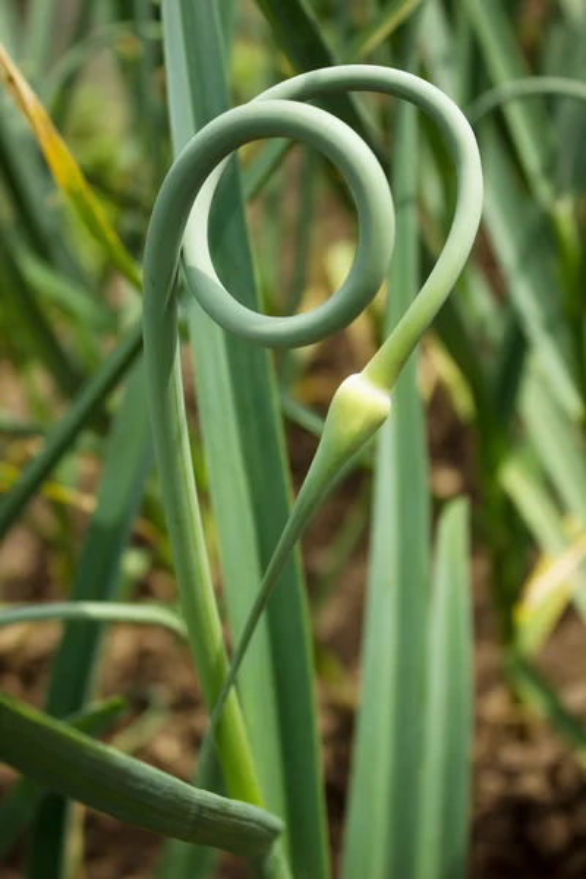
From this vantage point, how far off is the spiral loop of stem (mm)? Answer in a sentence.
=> The distance between the camera and the spiral loop of stem comes out to 289mm.
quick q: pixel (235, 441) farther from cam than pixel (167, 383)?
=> yep
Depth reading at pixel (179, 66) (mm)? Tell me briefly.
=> Looking through the camera, pixel (179, 66) is about 393mm away.
